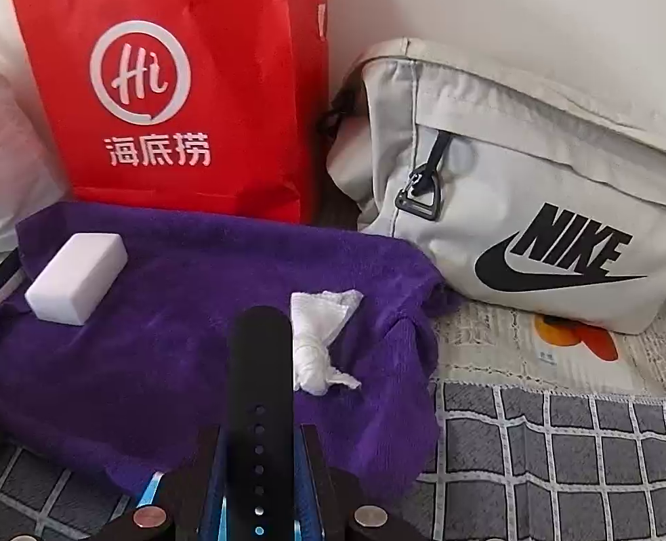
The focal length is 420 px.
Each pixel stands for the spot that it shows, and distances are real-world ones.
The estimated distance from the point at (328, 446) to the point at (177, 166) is 23.4 centimetres.
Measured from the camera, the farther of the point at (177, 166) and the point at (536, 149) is the point at (177, 166).
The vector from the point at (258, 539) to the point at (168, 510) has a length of 3.2 centimetres.
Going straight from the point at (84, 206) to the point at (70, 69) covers 13.3 centimetres.
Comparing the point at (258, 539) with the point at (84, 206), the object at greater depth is the point at (84, 206).
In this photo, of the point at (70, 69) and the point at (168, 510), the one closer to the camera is the point at (168, 510).
